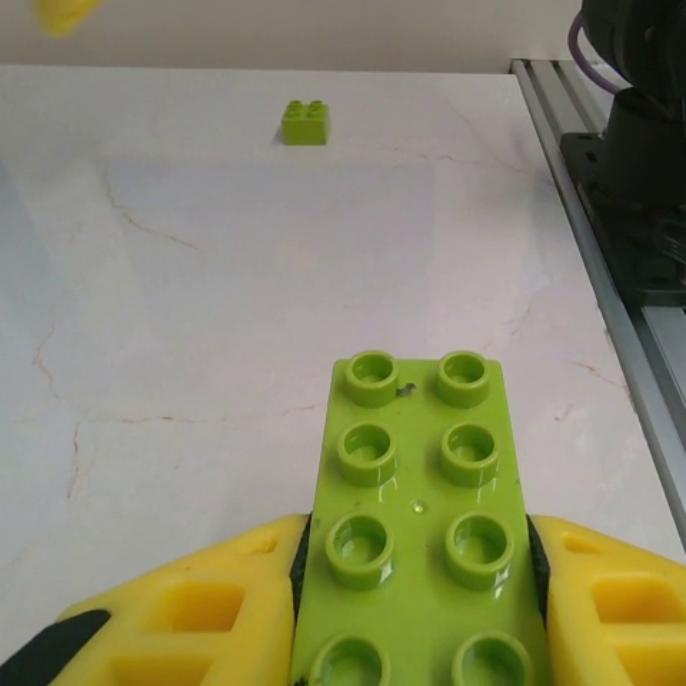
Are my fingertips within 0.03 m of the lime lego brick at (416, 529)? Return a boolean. true
